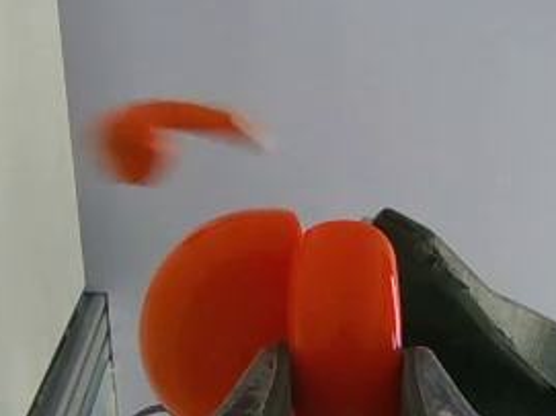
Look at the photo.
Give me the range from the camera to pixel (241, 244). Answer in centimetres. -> approximately 15.5 cm
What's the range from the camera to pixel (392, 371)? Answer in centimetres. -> approximately 13.6 cm
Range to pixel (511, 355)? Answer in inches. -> approximately 8.1 in
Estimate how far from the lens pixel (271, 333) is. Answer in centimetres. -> approximately 15.3 cm
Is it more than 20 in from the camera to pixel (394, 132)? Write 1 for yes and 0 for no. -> 1
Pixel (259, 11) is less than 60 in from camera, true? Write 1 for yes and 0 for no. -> 1
